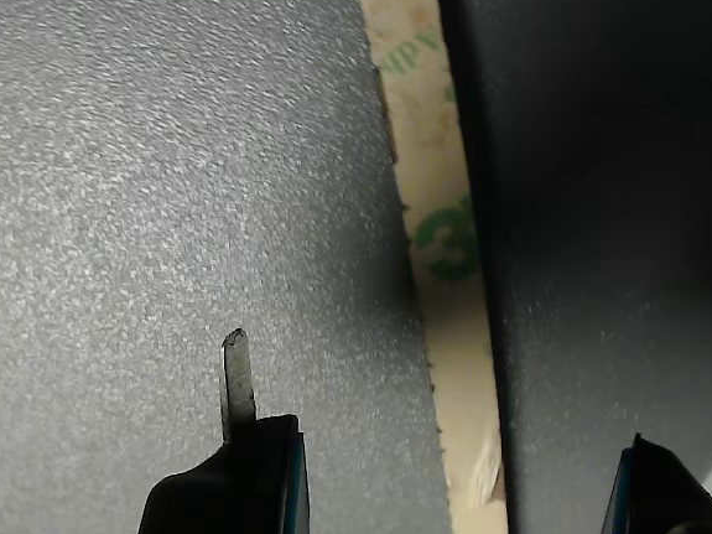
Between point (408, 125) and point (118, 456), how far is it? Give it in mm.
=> 87 millimeters
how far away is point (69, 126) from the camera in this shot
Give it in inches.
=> 5.2 inches
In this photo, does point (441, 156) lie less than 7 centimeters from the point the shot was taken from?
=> no
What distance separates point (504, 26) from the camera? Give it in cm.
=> 12.6 centimeters
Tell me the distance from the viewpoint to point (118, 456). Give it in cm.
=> 16.1 centimeters
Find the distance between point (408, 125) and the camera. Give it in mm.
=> 131 millimeters
